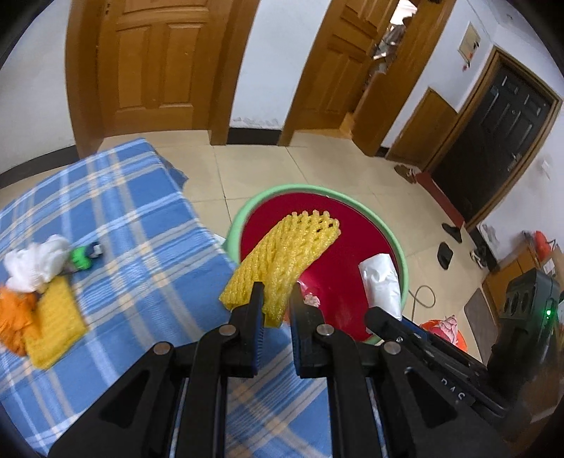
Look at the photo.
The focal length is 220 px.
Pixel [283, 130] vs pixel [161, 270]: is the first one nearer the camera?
Nope.
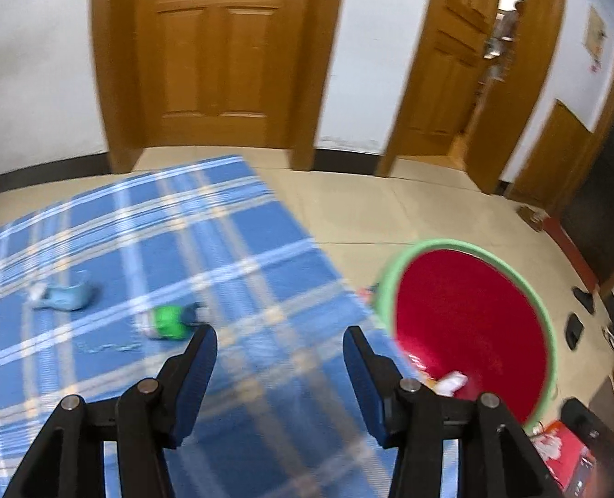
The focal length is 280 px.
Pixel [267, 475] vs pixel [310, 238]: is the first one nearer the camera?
Yep.
